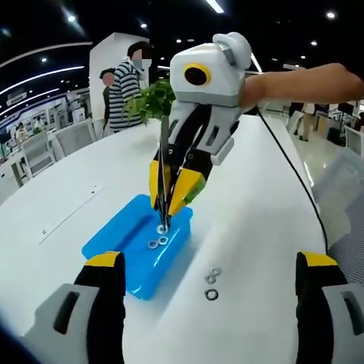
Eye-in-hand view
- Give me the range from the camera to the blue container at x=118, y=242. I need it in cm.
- 26.5 cm
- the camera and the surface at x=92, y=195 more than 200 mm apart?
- Yep
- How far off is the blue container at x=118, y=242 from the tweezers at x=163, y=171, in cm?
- 19.1 cm
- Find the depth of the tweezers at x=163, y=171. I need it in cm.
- 15.8 cm
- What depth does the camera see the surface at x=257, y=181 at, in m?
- 0.413 m
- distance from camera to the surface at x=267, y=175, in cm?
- 43.8 cm
